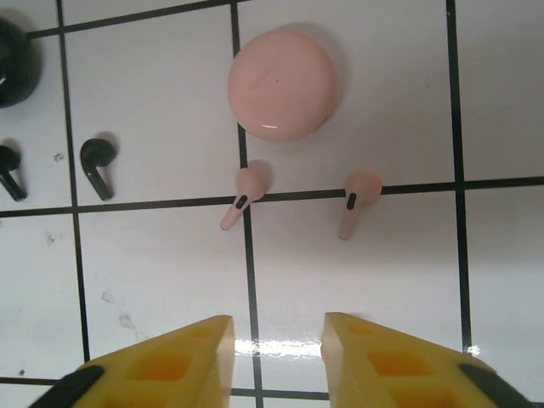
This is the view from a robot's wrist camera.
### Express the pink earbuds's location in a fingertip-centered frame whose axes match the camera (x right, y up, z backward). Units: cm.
(-1.5, 4.0, -6.1)

